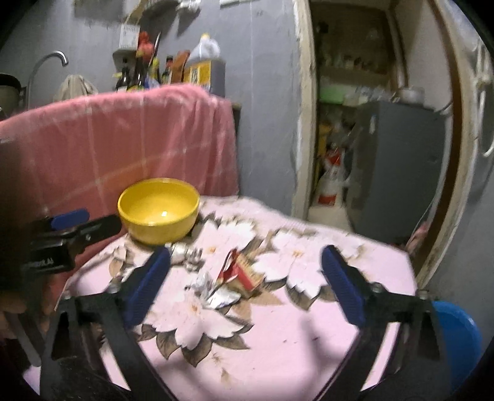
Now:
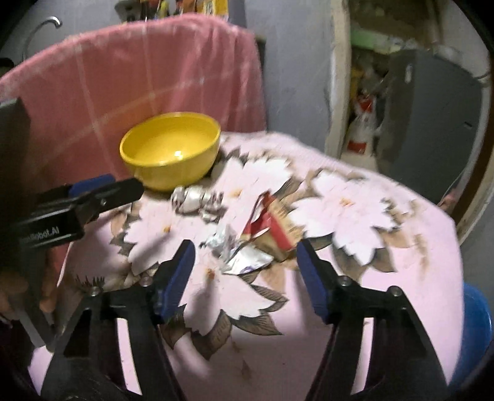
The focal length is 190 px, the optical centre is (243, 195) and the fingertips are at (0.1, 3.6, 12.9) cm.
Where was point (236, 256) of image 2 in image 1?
[213, 295]
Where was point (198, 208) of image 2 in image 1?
[182, 260]
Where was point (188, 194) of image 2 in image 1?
[175, 249]
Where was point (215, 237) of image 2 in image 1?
[197, 280]
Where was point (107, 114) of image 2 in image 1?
[108, 174]
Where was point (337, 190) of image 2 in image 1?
[290, 245]
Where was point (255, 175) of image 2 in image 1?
[227, 235]
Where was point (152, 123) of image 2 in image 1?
[143, 185]
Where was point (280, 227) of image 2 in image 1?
[245, 274]
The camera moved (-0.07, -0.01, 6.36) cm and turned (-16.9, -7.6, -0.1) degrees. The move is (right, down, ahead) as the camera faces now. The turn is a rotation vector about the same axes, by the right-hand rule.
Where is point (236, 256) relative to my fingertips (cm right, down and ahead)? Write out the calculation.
Match in image 1: (213, 295)
Lens distortion: too large to triangulate
Depth by eye ≈ 16.3 cm
Right of the camera ≈ -0.7 cm
Down from the camera ≈ 5.4 cm
From the fingertips = (right, down, depth) − fingertips = (-0.7, 5.4, 16.3) − (0.1, 3.6, 12.9) = (-0.8, 1.8, 3.4) cm
Between the fingers? no
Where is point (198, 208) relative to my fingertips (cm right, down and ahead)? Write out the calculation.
Match in image 1: (182, 260)
Lens distortion: too large to triangulate
Depth by eye ≈ 19.9 cm
Right of the camera ≈ -4.9 cm
Down from the camera ≈ 1.3 cm
From the fingertips = (right, down, depth) − fingertips = (-4.9, 1.3, 19.9) − (0.1, 3.6, 12.9) = (-5.0, -2.3, 7.0) cm
Between the fingers? no
